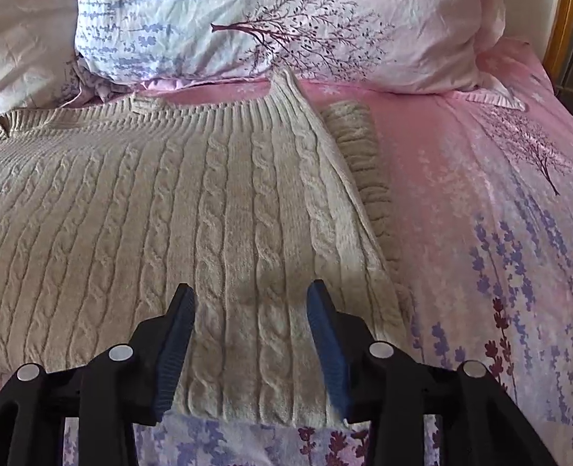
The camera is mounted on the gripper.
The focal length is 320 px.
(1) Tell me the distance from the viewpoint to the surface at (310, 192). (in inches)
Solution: It's about 6.4 inches away.
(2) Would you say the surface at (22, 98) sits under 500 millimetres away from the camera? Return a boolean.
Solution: true
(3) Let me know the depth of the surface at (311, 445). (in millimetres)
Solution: Maybe 115 millimetres.
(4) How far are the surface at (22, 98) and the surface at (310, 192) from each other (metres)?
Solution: Straight line: 0.307 metres.
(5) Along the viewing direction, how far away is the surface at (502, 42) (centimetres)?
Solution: Approximately 33.6 centimetres.
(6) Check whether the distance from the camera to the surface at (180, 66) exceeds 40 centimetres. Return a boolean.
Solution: false
